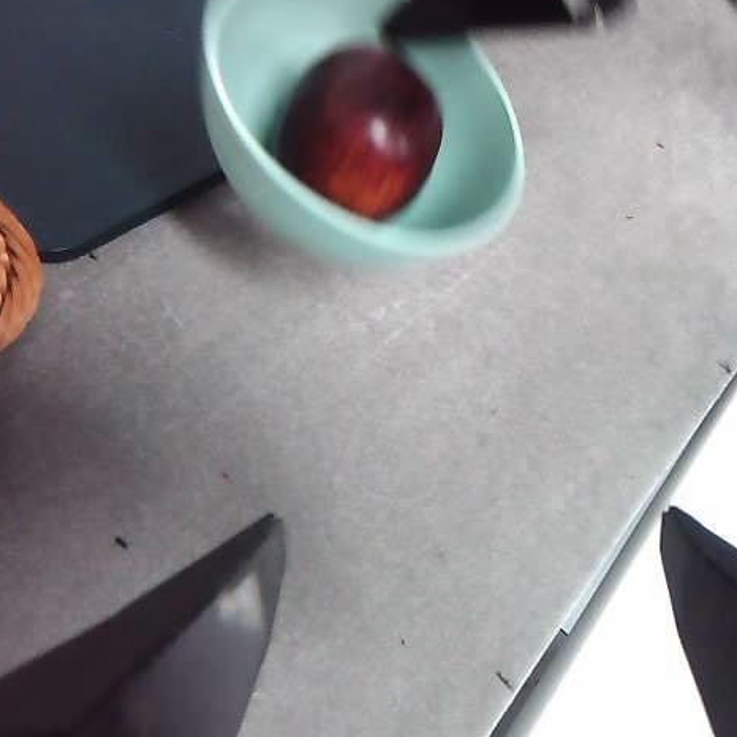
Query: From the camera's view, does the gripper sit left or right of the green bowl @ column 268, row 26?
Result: right
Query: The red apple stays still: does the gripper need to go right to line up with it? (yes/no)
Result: no
